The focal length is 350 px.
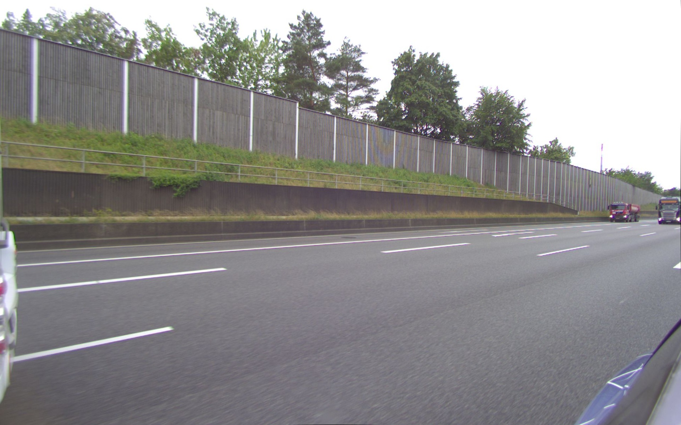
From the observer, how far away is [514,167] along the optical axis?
160ft

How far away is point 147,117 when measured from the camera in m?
2.69

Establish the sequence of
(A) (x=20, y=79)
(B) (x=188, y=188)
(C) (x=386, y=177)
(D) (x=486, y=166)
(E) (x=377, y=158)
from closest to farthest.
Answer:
1. (A) (x=20, y=79)
2. (B) (x=188, y=188)
3. (C) (x=386, y=177)
4. (E) (x=377, y=158)
5. (D) (x=486, y=166)

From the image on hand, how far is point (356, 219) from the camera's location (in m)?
23.4

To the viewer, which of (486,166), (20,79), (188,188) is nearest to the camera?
(20,79)

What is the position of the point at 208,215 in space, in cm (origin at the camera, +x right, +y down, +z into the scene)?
(-643, 32, 1767)

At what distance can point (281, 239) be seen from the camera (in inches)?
700

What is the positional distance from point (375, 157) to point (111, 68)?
107 feet

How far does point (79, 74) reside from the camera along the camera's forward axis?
202 centimetres

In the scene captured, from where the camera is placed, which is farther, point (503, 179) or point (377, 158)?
point (503, 179)

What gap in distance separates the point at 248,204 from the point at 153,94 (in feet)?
58.5

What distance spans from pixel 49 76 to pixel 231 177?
63.4 ft

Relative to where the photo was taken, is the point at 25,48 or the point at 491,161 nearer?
the point at 25,48

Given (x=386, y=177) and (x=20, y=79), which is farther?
(x=386, y=177)

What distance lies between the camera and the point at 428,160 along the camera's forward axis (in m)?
39.7

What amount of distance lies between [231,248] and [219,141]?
12.8 meters

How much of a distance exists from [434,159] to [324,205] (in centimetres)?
2177

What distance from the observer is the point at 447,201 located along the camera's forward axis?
32.5 m

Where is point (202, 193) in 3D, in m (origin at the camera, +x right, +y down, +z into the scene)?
(-6.84, -0.71, 18.03)

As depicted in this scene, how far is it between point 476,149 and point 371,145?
708 inches

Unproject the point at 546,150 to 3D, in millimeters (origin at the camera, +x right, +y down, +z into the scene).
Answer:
(36006, -9559, 60389)

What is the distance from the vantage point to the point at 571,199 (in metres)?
59.1

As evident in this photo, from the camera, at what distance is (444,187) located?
3577 centimetres
